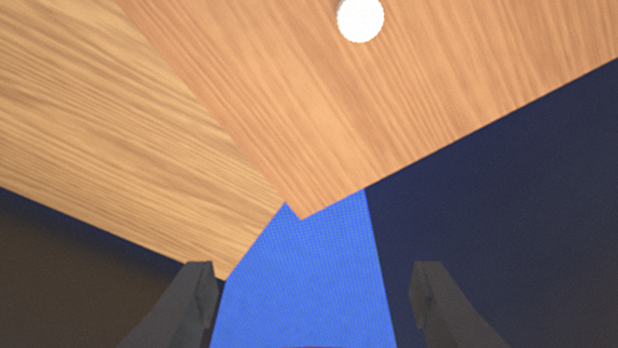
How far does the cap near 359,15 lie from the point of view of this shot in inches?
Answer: 13.7
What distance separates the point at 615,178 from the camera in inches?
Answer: 19.6
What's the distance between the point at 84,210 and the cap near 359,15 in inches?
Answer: 16.9
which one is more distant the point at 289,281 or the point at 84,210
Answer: point at 289,281
